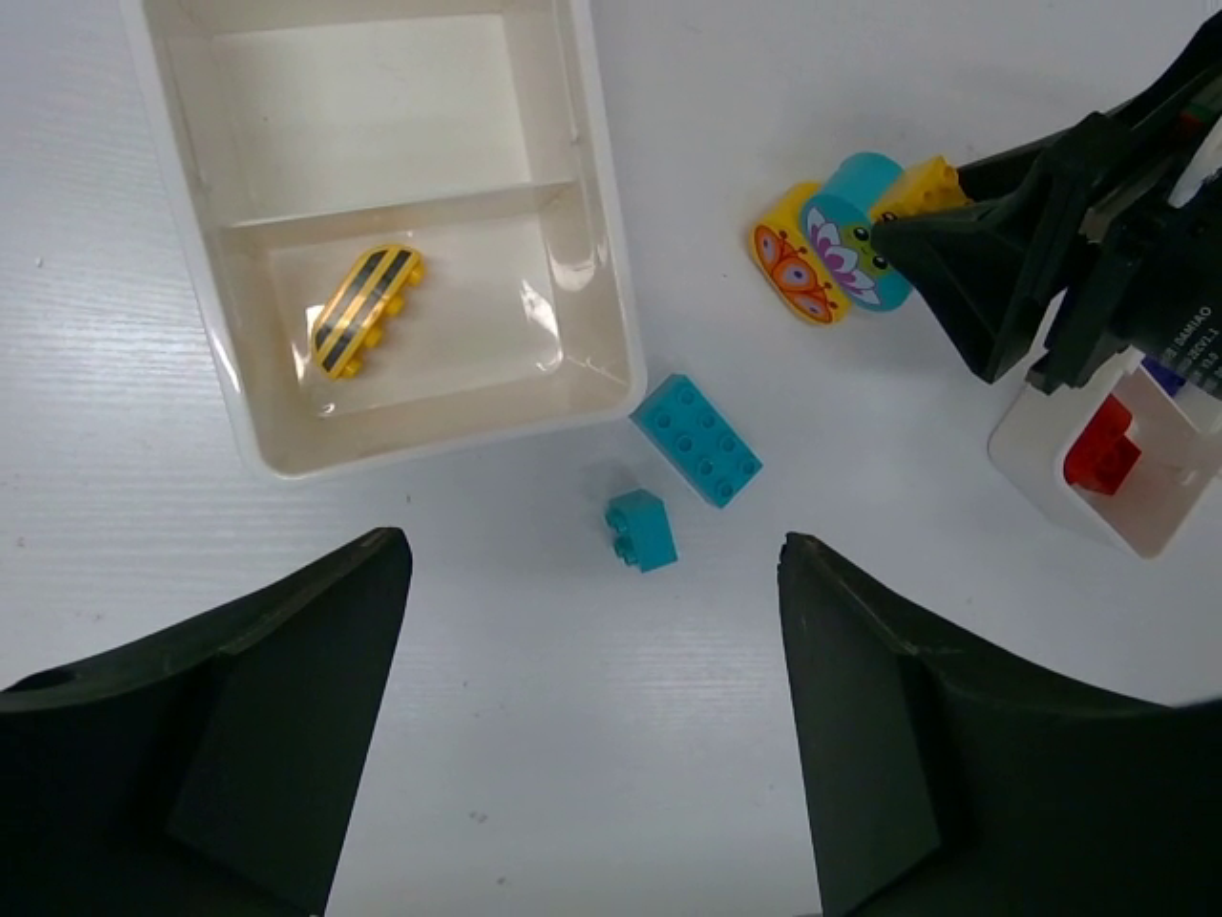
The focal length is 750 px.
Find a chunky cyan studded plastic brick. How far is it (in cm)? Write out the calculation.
Pixel: (676, 415)
Opposite edges: (655, 394), (741, 488)
Apparent size = sqrt((741 - 655)**2 + (488 - 394)**2) = 127 px
True size ~ 6.5 cm
Depth = focal length * true size / apparent size = 750 * 6.5 / 127 = 38.4 cm
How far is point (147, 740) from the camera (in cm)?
7.0
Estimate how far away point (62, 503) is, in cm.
31.5
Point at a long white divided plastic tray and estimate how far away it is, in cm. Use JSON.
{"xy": [329, 128], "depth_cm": 32.1}
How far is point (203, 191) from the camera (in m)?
0.243
